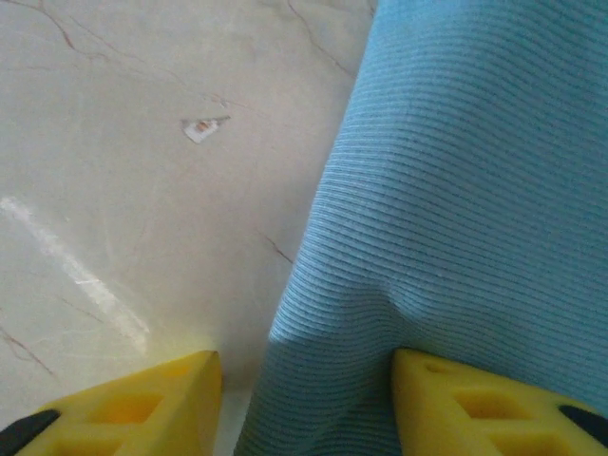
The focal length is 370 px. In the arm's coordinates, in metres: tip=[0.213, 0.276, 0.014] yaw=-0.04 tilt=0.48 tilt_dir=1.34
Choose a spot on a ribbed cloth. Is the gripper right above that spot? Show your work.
Ribbed cloth: pixel (454, 244)
Going straight down, the gripper lands at: (305, 370)
Offset right in the image ≈ 0.032 m
Offset up in the image ≈ 0.031 m
Image right, in the arm's axes = (cos(yaw), sin(yaw)) = (cos(-0.04), sin(-0.04)) = (0.999, -0.040)
Image up, in the arm's axes = (-sin(yaw), cos(yaw)) = (0.040, 0.999)
Move = offset right * image right + offset up * image up = 0.032 * (0.999, -0.040) + 0.031 * (0.040, 0.999) = (0.033, 0.030) m
New position = tip + move = (0.213, 0.276) + (0.033, 0.030) = (0.246, 0.306) m
Length of the move = sqrt(0.033^2 + 0.030^2) = 0.045 m
Lined up (within 0.02 m)? 0.045 >= 0.02, so no
